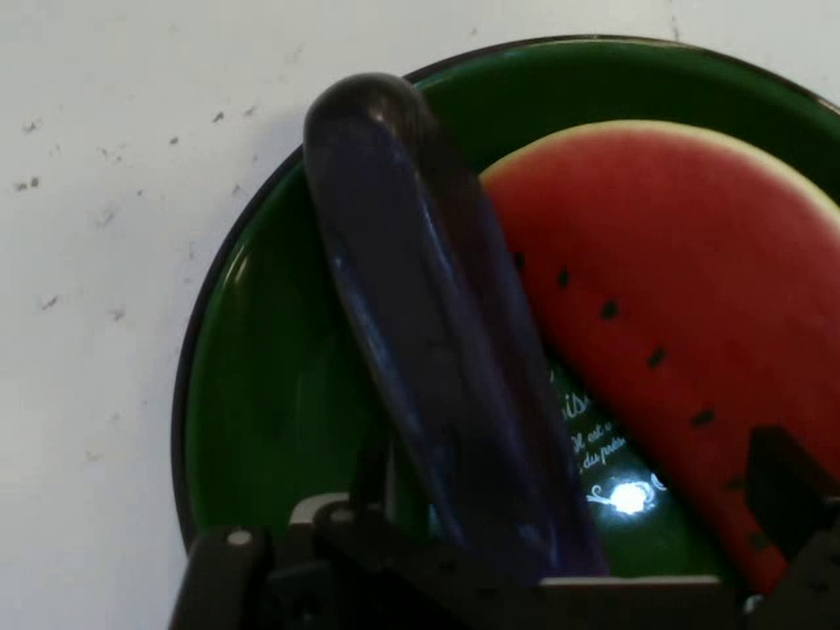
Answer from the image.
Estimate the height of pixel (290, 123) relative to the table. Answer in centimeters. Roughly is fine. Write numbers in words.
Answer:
zero centimetres
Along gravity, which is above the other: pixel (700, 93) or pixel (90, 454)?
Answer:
pixel (700, 93)
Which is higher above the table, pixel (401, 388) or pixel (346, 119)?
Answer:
pixel (346, 119)
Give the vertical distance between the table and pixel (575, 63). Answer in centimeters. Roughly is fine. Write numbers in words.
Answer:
three centimetres
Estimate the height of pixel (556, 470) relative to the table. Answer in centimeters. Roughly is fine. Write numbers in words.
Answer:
three centimetres
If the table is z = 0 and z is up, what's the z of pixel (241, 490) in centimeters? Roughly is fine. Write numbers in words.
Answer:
two centimetres
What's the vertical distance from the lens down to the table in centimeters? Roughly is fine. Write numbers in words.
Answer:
twenty-four centimetres
